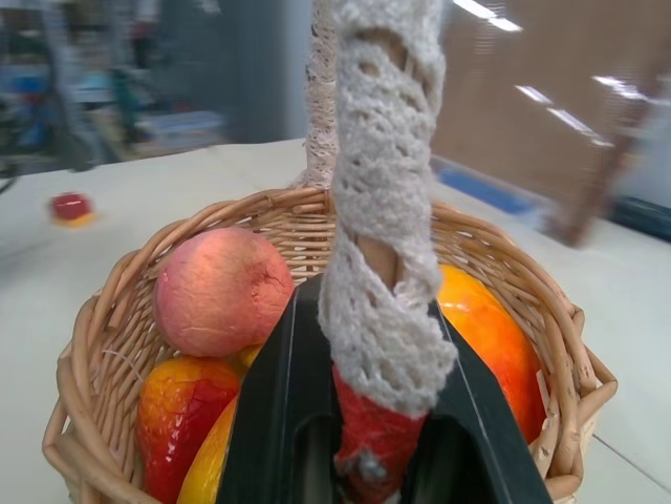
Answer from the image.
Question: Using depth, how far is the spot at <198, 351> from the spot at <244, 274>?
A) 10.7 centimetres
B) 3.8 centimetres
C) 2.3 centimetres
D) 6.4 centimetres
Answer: B

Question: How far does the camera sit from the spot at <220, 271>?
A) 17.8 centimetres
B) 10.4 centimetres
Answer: A

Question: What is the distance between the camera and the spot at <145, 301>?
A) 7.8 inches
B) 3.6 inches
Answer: A

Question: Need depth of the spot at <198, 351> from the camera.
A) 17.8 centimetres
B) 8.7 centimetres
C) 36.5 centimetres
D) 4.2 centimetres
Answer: A

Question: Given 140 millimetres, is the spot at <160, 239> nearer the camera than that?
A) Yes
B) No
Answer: B

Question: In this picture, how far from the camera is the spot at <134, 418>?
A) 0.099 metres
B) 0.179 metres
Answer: B

